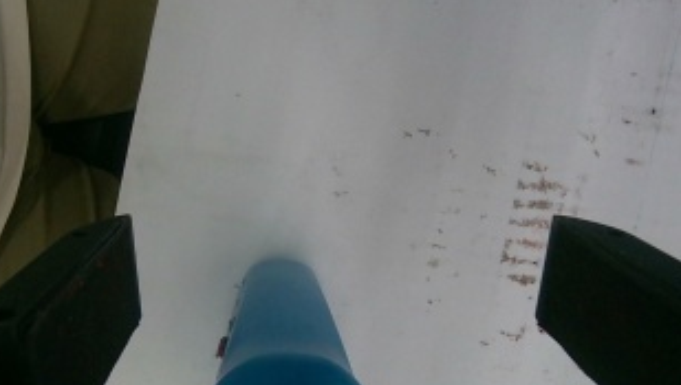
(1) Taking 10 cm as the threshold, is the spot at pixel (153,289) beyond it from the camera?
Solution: yep
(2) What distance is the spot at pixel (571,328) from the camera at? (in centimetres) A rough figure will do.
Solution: About 10 cm.
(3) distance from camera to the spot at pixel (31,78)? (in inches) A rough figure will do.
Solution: I'd say 13 in.
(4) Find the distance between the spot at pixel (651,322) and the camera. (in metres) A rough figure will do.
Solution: 0.08 m from the camera.
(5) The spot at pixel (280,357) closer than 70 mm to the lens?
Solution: nope
